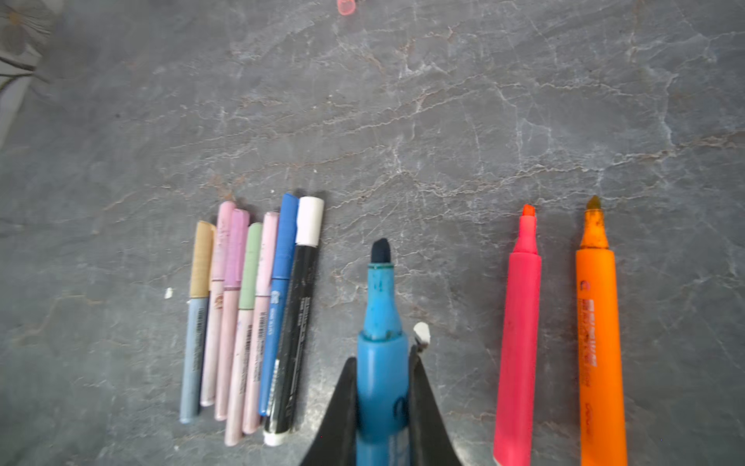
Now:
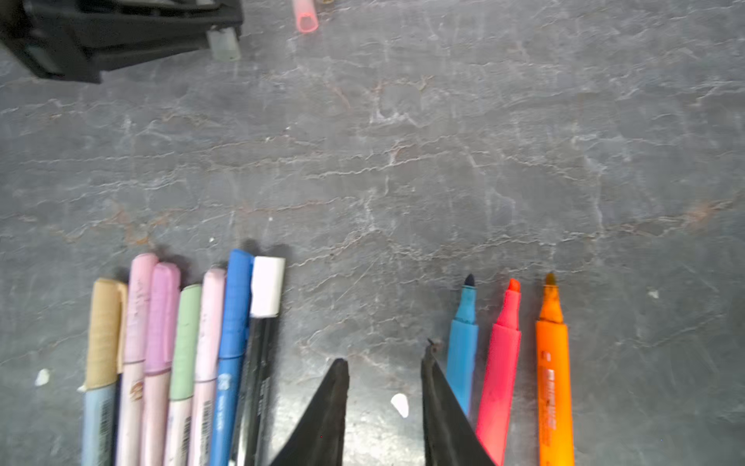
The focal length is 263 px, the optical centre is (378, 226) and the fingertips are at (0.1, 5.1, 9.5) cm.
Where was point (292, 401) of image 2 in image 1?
[327, 322]
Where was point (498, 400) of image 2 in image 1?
[518, 330]
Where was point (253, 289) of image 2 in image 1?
[298, 224]
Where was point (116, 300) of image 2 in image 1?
[210, 237]
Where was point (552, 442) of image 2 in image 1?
[592, 382]
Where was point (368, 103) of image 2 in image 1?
[398, 61]
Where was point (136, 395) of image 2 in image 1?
[218, 305]
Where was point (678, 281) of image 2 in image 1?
out of view
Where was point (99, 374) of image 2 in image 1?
[197, 288]
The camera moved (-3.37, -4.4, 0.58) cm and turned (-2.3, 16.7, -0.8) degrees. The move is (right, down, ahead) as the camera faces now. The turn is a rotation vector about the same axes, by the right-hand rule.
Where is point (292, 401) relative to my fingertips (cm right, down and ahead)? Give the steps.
Match in image 1: (327, 322)
Lens distortion: small
With the camera's turn undone = (327, 322) rotated by (2.3, -16.7, 0.8) degrees = (240, 318)
Shift in y = 318 - 401 = -83 px
Pixels from centre = 318 - 226 = 92 px
Depth = (focal length * move down - pixels from centre * move ahead) / shift = (263 * (-4.4) - 92 * 0.58) / (-83) = (-1157.2 - 53.36) / (-83) = -1210.56 / (-83) = 14.6 cm
Right of the camera: about -4.8 cm
Down from the camera: about 9.1 cm
From the fingertips = (right, down, depth) - fingertips = (-4.8, 9.1, 14.6) - (0.1, 5.1, 9.5) = (-4.9, 4.0, 5.1) cm
Would the fingertips close on that exact spot? no
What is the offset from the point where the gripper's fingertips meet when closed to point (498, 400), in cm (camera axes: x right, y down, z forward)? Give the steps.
Match in image 1: (518, 330)
Lens distortion: small
With the camera's turn undone = (518, 330) rotated by (2.3, -16.7, 0.8) degrees = (428, 310)
Shift in y = 310 - 400 = -90 px
Pixels from centre = 310 - 226 = 84 px
Depth = (focal length * move down - pixels from centre * move ahead) / shift = (263 * (-4.4) - 84 * 0.58) / (-90) = (-1157.2 - 48.72) / (-90) = -1205.92 / (-90) = 13.4 cm
Right of the camera: about 6.1 cm
Down from the camera: about 8.3 cm
From the fingertips = (right, down, depth) - fingertips = (6.1, 8.3, 13.4) - (0.1, 5.1, 9.5) = (6.0, 3.2, 3.9) cm
Would the fingertips close on that exact spot? no
